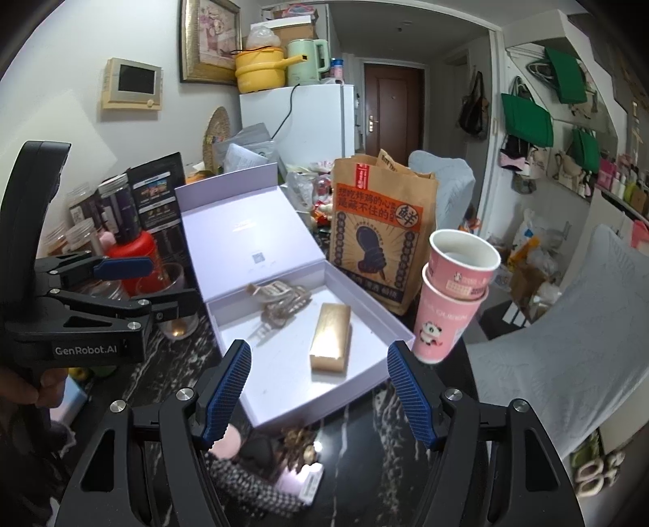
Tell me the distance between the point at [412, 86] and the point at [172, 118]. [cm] 364.7 centimetres
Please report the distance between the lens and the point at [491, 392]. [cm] 50.5 centimetres
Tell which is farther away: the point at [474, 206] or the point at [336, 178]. the point at [474, 206]
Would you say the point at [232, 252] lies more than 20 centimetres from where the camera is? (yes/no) yes
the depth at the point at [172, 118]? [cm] 60.4 centimetres
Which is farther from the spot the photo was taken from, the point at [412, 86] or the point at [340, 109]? the point at [412, 86]
